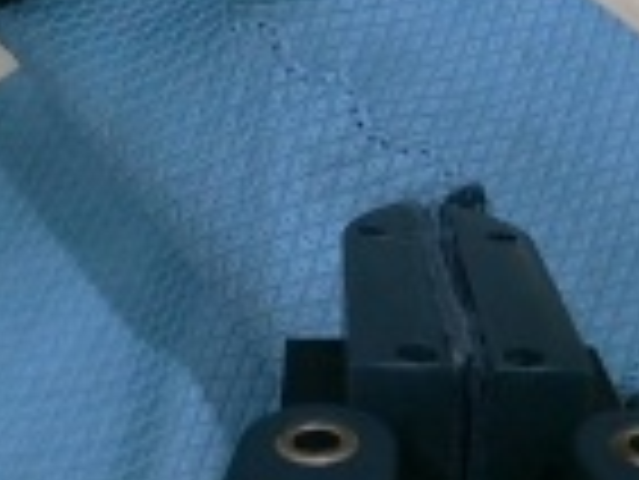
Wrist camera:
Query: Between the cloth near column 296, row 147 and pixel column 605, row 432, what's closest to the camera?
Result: pixel column 605, row 432
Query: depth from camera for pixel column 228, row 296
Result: approximately 11.9 cm
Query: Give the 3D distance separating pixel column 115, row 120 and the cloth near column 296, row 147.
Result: approximately 2.6 cm
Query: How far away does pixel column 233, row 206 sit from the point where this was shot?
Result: approximately 11.5 cm
